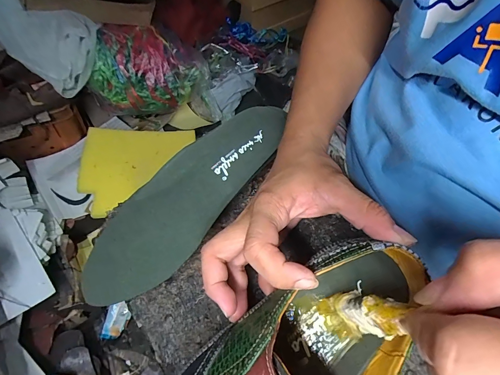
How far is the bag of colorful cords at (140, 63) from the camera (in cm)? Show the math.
Endpoints: (91, 71), (208, 71)
Physical size ≈ 30.2 cm
Size in the image = 208 - 91 = 117 px
Focal length ≈ 290 px
Depth = focal length · physical size / size in the image = 290 · 30.2 / 117 = 74.9 cm
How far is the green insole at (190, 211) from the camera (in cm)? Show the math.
Endpoints: (85, 302), (280, 108)
Physical size ≈ 29.2 cm
Size in the image = √((280 - 85)² + (302 - 108)²) = 275 px
Depth = focal length · physical size / size in the image = 290 · 29.2 / 275 = 30.8 cm
